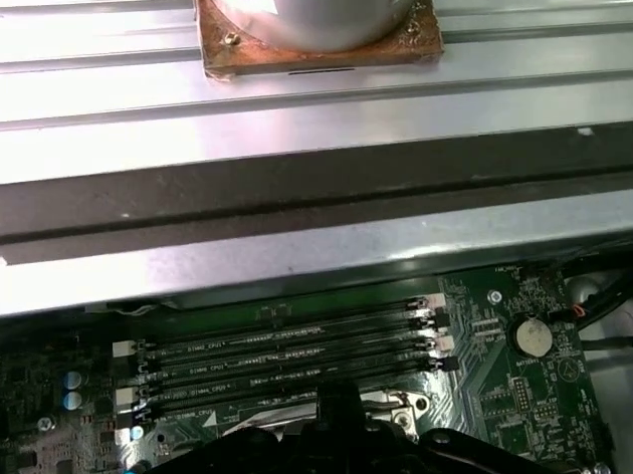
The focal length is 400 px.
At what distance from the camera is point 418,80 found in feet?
0.875

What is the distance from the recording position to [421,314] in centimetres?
20.4

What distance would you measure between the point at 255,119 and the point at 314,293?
4.69 inches

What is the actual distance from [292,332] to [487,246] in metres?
0.149

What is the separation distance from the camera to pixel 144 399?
0.176 metres

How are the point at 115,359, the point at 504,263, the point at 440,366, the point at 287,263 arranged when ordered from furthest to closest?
the point at 504,263
the point at 440,366
the point at 115,359
the point at 287,263

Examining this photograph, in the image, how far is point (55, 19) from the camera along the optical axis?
0.823ft

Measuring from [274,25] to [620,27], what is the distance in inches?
10.10

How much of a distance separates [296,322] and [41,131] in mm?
187

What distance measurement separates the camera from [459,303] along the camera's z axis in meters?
0.213

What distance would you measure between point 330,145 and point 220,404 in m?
0.160

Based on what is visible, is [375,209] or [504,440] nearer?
[375,209]

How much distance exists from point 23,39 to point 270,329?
236 millimetres

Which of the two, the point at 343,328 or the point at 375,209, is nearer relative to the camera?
the point at 375,209

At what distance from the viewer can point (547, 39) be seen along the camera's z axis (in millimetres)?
286

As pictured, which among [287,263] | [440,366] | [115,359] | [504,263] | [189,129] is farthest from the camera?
[189,129]

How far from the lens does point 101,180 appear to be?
56 mm

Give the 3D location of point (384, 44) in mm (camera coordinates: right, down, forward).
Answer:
(45, -126, 262)

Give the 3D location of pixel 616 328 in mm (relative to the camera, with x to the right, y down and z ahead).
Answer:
(180, 55, 237)

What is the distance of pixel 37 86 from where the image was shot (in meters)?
0.238

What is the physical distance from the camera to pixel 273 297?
0.657 ft

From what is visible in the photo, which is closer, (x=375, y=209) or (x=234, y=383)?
(x=375, y=209)

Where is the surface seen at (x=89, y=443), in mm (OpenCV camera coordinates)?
(-104, 95, 180)
